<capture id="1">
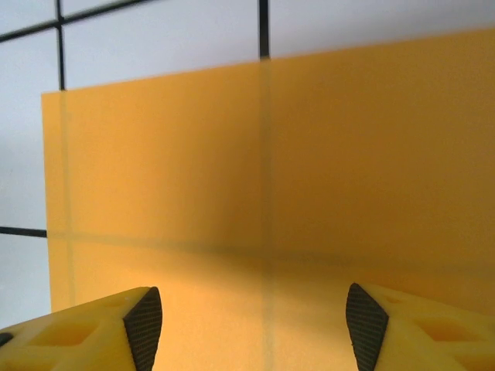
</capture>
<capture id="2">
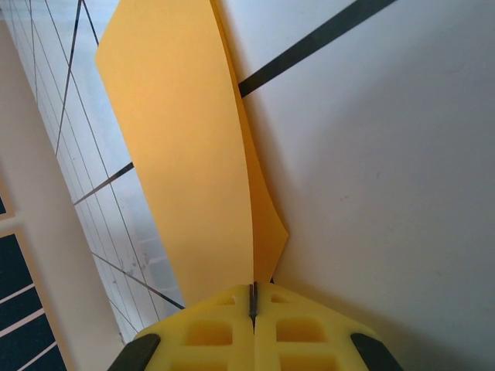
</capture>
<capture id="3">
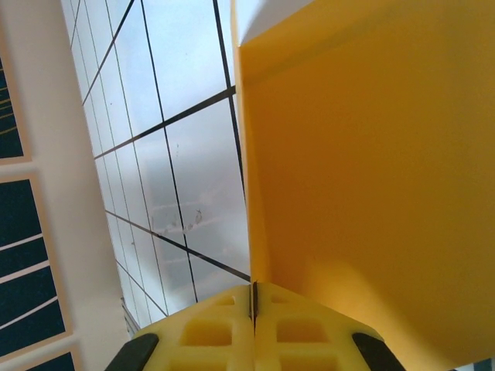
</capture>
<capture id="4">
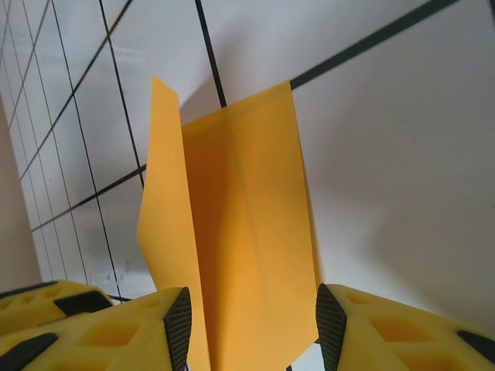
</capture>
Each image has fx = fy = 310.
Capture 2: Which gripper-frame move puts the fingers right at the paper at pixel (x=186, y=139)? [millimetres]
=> Left by 26 mm, up by 37 mm, forward by 46 mm
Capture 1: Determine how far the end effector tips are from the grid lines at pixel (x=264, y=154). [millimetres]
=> 48 mm
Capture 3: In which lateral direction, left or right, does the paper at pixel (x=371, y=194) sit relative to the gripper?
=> Right
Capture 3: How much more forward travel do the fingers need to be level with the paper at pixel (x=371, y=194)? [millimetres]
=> 13 mm
